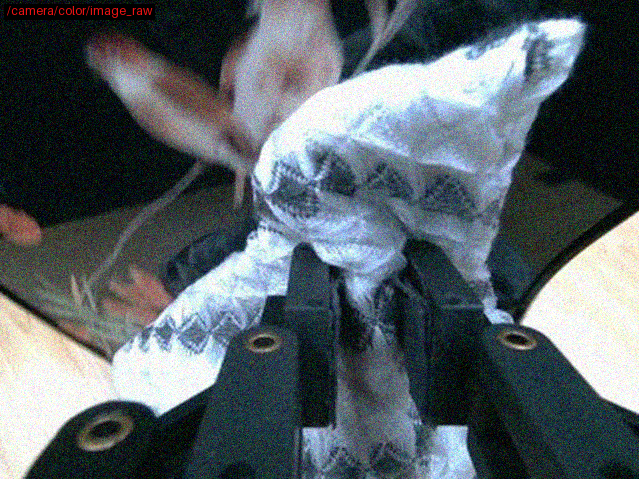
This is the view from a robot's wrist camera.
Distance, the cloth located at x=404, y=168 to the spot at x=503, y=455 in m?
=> around 0.048 m
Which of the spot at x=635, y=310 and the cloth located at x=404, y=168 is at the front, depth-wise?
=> the cloth located at x=404, y=168
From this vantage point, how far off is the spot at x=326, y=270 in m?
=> around 0.085 m
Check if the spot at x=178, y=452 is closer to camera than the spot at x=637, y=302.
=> yes
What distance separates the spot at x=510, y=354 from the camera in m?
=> around 0.063 m
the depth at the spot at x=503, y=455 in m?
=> around 0.064 m
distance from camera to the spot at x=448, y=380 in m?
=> around 0.073 m
